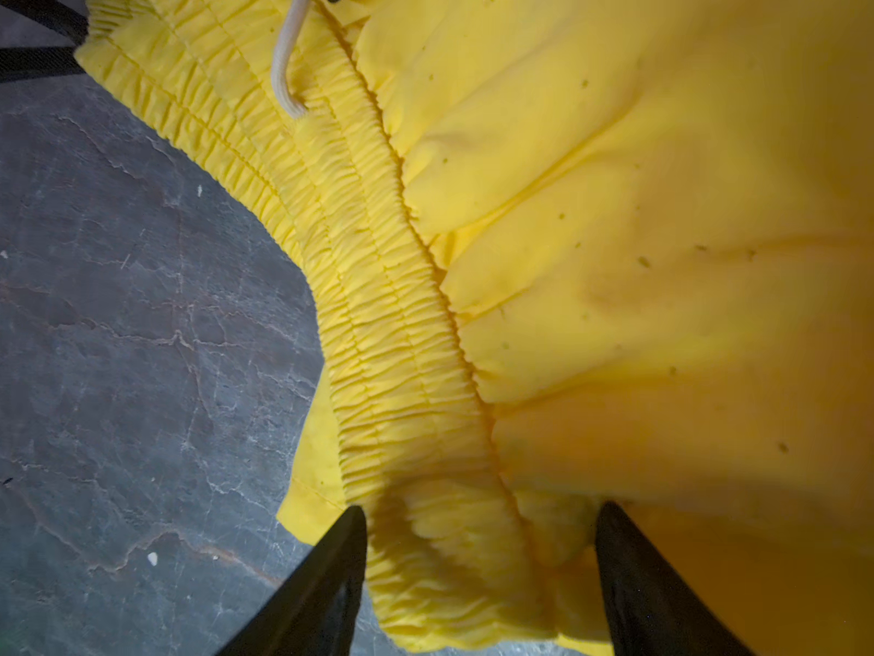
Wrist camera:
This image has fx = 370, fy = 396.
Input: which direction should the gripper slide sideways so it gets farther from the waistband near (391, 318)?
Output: right
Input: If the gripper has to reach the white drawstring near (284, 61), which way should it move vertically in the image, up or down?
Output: up
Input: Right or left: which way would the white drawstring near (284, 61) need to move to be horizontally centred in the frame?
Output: right
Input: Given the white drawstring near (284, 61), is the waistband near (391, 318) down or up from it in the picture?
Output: down
